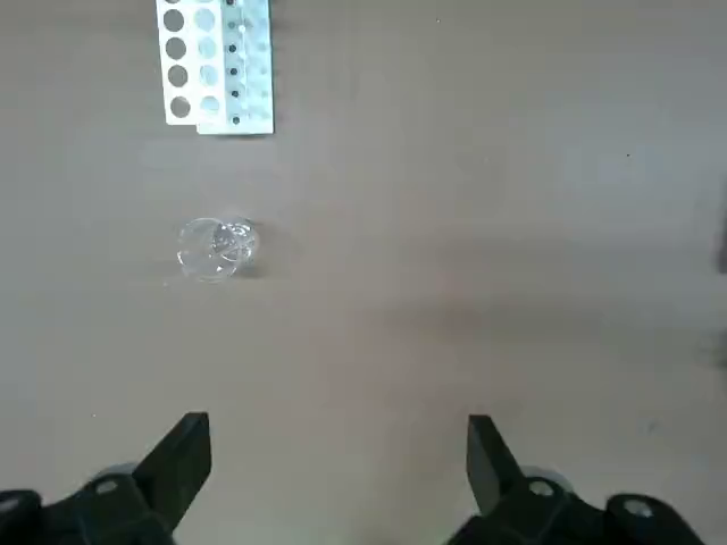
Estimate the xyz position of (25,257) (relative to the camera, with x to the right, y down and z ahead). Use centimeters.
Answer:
(-49.1, -3.1, 63.1)

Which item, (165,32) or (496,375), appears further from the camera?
(496,375)

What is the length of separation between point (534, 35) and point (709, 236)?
35.9 cm

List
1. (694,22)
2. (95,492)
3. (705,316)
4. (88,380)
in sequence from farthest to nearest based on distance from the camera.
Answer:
(88,380)
(705,316)
(694,22)
(95,492)

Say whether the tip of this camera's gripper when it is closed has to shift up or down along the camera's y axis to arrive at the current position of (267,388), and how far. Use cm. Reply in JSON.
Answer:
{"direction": "down", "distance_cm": 11.3}

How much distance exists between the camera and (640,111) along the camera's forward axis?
0.567m

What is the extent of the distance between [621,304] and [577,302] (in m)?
0.062

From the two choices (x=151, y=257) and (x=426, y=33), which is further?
(x=151, y=257)

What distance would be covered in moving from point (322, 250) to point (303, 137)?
15.3 centimetres

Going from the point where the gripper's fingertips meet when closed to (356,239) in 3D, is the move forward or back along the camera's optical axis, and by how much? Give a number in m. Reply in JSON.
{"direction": "forward", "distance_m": 0.454}

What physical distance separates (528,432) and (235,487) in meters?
0.460

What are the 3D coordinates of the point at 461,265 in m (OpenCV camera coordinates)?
(0.134, -0.019, 0.612)

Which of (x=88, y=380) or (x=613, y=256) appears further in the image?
(x=88, y=380)

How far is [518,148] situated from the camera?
0.581 metres

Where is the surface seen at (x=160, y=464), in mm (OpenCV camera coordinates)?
(-51, 47, 110)

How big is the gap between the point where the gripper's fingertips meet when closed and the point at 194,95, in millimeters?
455

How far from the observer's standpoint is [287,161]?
0.594m

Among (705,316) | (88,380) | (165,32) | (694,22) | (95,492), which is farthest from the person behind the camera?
(88,380)

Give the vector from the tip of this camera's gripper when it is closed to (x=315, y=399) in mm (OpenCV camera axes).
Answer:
(-66, 129, 500)

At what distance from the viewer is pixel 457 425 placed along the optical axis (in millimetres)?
656

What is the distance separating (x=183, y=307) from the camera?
0.637m

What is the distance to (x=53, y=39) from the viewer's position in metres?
0.575

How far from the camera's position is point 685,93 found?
0.561 meters

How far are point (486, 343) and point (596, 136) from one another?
0.313 m

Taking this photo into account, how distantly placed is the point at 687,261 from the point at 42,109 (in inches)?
35.61

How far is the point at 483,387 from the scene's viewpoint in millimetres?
644

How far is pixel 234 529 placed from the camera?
70.4 cm
